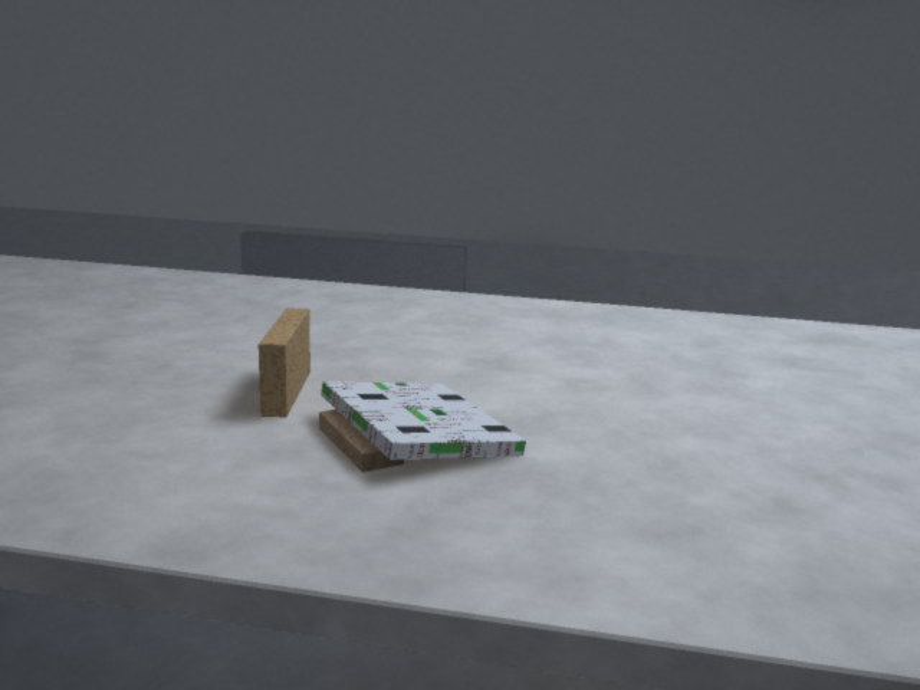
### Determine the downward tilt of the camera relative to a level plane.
about 17°

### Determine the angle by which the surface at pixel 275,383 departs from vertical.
about 0°

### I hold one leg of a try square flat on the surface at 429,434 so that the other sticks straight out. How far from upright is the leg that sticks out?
about 9°

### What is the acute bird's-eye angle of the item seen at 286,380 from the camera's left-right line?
about 90°

